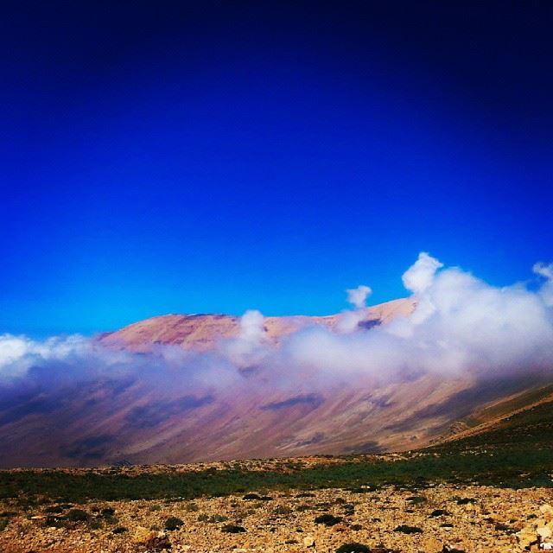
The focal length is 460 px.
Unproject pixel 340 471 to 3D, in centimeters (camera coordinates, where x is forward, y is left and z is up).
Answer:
(5206, -736, -2227)

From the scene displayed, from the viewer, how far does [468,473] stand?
4081 centimetres

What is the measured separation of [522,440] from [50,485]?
6411cm

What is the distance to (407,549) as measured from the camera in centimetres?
1645

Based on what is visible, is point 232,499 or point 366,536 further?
point 232,499

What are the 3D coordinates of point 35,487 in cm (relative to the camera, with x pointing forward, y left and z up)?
(4159, 2197, -1929)

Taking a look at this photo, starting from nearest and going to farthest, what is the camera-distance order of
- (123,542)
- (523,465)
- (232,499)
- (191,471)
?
1. (123,542)
2. (232,499)
3. (523,465)
4. (191,471)

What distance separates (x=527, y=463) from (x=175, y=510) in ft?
117

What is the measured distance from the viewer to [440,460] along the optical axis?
55625mm

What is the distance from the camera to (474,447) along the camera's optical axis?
7081cm

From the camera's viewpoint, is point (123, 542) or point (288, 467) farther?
point (288, 467)

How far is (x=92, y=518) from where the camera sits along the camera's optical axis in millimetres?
25859

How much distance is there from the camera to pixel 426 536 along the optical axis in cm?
1809

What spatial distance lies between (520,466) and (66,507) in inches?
1553

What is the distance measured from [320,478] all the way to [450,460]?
57.3ft

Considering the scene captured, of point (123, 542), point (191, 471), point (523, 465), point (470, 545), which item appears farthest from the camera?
point (191, 471)

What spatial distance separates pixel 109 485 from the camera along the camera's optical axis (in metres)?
45.5

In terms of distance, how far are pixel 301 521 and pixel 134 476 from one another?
36.2m

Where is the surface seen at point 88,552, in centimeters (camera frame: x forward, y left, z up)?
(1853, 764, -1123)

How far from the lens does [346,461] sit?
6725cm

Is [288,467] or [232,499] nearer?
[232,499]

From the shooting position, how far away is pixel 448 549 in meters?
15.6

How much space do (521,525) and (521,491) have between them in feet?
36.4
